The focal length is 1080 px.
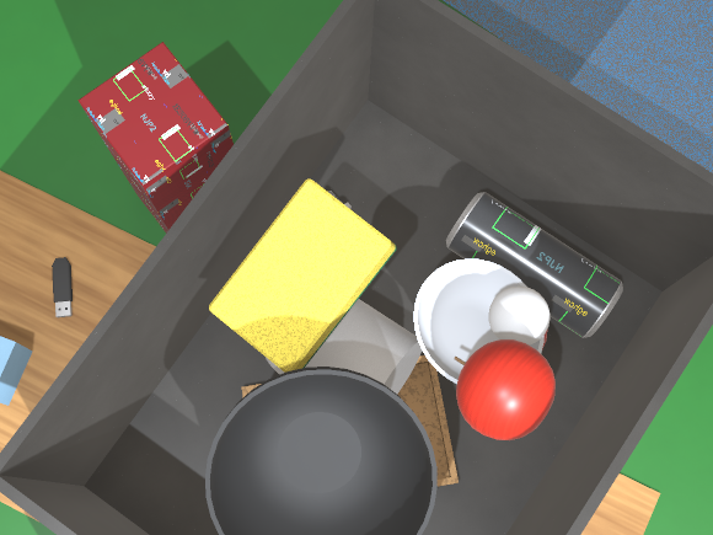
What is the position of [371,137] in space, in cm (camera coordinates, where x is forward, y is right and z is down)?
(90.1, 1.3, -10.8)

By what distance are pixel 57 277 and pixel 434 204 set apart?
0.311 m

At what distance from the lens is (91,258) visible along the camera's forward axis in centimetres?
87.7

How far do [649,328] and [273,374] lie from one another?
0.290m

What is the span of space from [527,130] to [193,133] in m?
0.238

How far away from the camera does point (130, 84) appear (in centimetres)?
69.4

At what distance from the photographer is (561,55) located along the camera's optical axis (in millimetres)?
1929

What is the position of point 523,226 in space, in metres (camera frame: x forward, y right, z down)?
(0.834, 0.128, -0.031)

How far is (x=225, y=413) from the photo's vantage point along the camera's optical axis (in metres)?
0.848

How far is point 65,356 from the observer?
0.859 m

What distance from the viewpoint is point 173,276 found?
2.303ft

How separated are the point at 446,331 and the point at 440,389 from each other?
0.277ft

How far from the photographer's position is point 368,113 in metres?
0.906

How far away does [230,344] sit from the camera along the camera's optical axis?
2.822 feet

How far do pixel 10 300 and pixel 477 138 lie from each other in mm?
394

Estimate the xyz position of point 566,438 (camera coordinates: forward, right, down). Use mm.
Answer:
(848, 163, 133)

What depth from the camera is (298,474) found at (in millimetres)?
728
